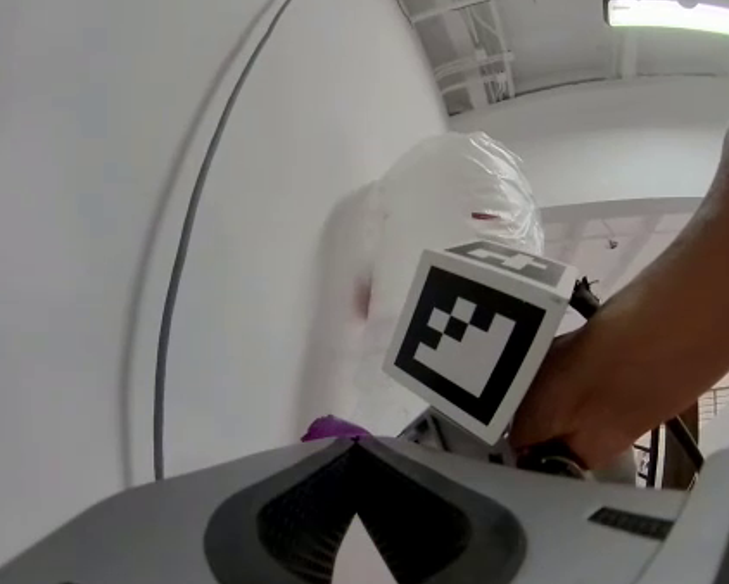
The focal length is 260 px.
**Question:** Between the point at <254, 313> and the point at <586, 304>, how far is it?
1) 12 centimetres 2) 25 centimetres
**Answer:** 2

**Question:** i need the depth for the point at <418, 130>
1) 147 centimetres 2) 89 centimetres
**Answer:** 2

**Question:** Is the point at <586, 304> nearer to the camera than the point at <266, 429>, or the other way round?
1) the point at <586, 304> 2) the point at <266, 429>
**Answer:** 1

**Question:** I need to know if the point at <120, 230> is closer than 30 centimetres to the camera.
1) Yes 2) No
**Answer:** 1

